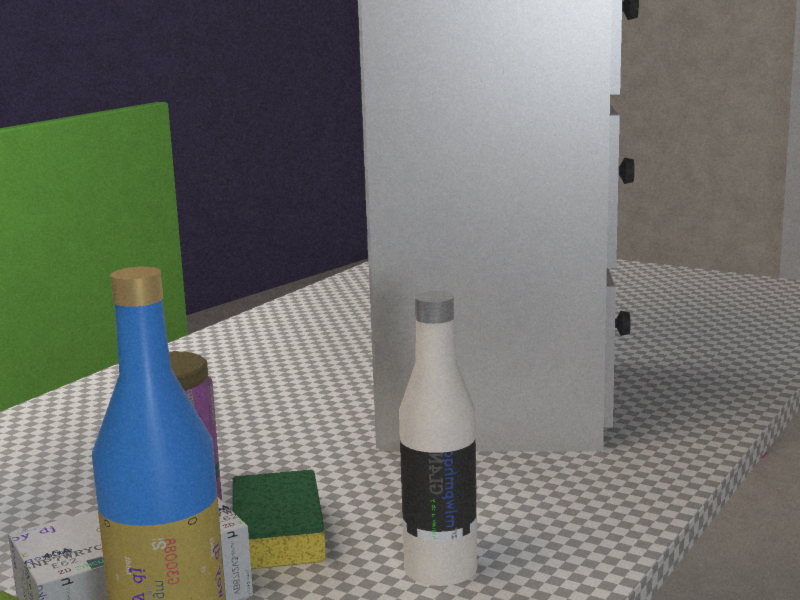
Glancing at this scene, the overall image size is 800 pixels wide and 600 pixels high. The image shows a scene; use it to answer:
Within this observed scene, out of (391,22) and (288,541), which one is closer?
(288,541)

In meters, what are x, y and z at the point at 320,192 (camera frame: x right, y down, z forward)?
(-0.355, -0.480, 5.210)

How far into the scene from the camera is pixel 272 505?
100.0cm

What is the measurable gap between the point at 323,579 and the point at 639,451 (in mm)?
381

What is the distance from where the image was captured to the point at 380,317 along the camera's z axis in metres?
1.145

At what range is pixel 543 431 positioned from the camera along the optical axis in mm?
1167

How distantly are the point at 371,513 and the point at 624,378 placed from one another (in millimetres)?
436

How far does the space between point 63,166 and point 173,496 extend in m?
2.154

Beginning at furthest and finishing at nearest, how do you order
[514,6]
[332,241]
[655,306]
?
1. [332,241]
2. [655,306]
3. [514,6]

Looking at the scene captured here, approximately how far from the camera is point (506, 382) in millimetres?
1155

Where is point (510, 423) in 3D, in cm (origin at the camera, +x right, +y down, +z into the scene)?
(11.0, 12.3, 116.7)

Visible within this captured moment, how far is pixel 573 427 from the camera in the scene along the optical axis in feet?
3.817

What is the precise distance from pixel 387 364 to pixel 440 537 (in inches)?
10.80

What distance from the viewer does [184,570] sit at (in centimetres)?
73.4

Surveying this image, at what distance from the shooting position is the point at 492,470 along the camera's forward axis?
1.133 meters

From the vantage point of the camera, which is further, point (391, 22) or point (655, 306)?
point (655, 306)

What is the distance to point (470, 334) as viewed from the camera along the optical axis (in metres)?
1.143
